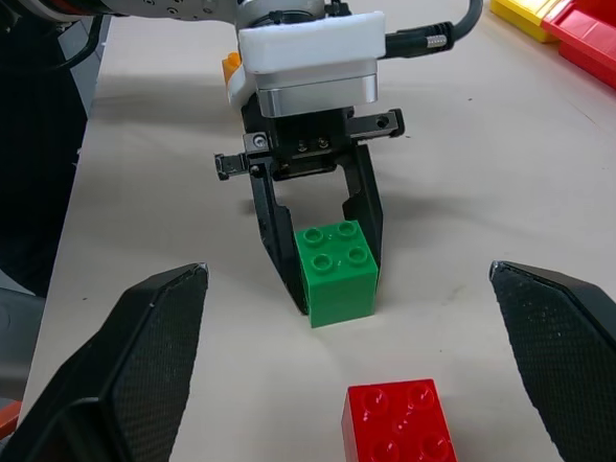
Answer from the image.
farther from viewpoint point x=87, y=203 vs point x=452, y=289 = point x=87, y=203
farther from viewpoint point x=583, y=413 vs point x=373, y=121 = point x=373, y=121
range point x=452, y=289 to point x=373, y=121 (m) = 0.092
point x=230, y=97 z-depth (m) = 0.203
